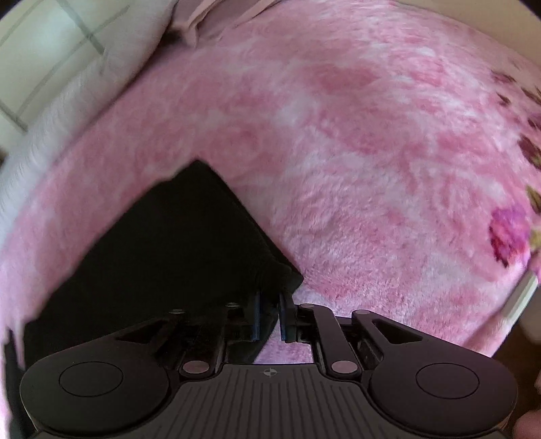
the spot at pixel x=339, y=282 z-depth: 7 inches
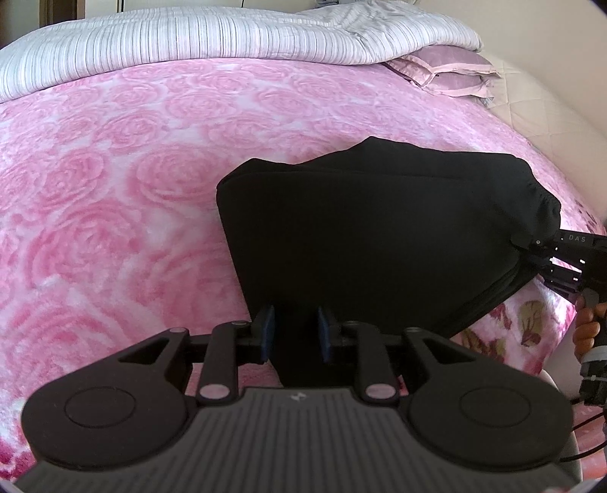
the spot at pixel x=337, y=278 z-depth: 7 inches
